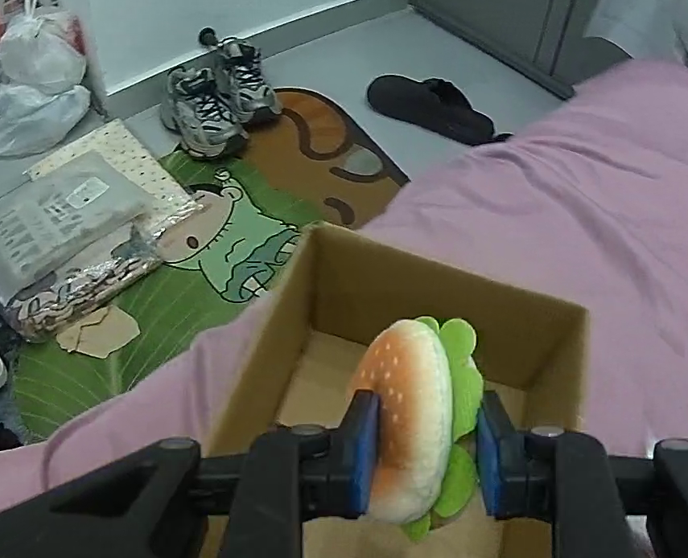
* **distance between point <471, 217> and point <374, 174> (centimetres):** 69.1
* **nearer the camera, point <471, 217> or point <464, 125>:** point <471, 217>
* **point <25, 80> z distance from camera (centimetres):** 103.0
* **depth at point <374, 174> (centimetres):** 110.4
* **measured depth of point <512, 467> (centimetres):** 9.9
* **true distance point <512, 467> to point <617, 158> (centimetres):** 45.2
